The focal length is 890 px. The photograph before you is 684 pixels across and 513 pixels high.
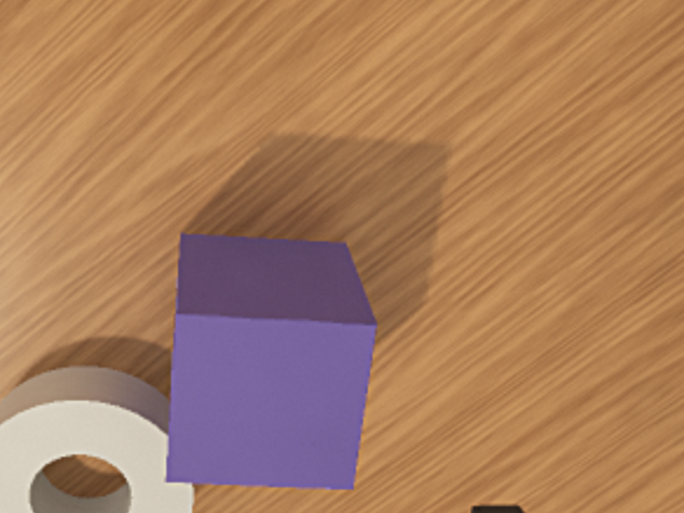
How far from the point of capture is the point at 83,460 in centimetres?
29.7

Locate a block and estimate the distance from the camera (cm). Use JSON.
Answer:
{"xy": [268, 364], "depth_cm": 23.2}

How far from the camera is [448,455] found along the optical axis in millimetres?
317

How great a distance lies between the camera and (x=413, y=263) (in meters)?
0.284

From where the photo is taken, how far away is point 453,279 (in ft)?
0.947

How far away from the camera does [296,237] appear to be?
0.900 feet
